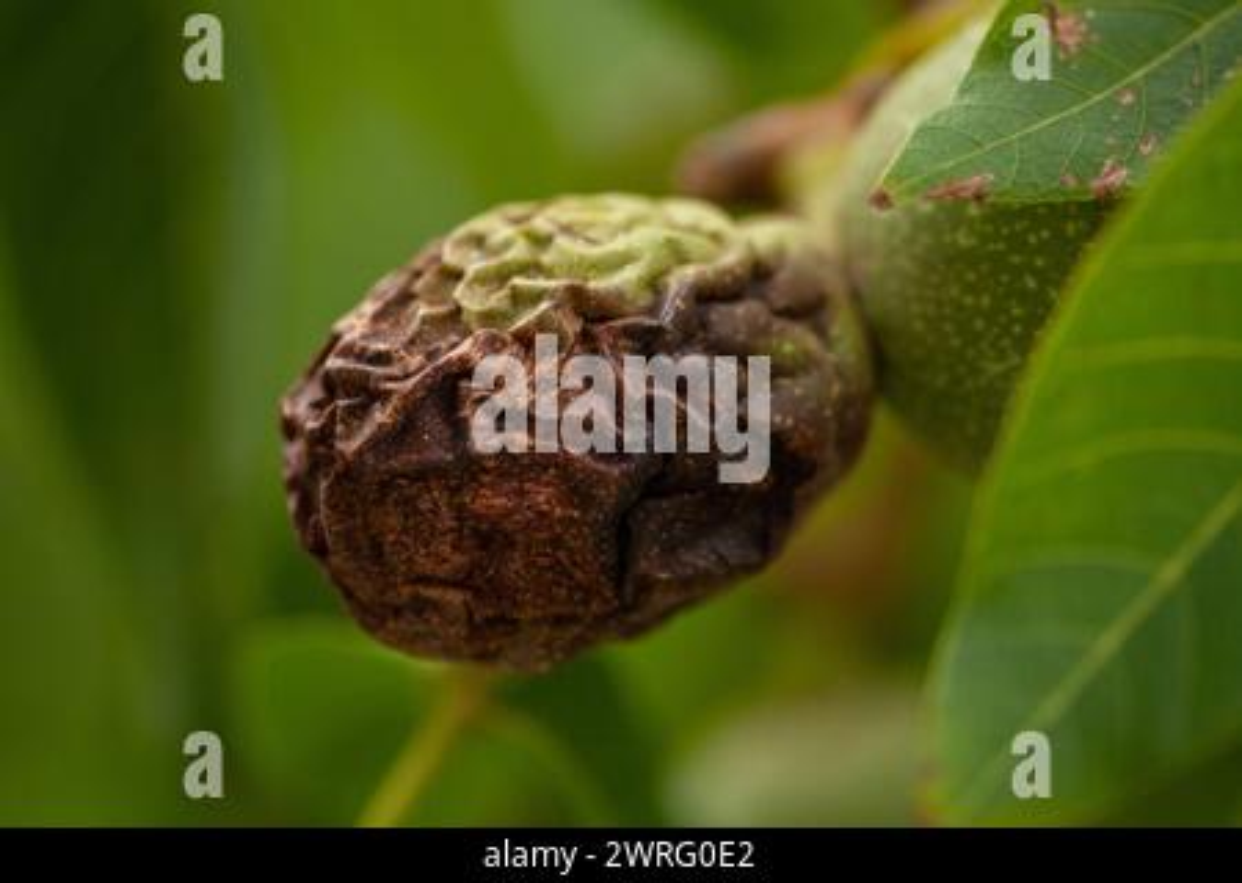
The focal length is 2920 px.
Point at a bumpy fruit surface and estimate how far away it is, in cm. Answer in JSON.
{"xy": [564, 506], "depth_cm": 22.9}
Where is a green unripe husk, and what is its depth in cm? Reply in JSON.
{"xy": [948, 269], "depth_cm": 24.7}
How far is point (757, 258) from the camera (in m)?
0.252
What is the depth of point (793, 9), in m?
0.345
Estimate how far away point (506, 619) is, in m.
0.238
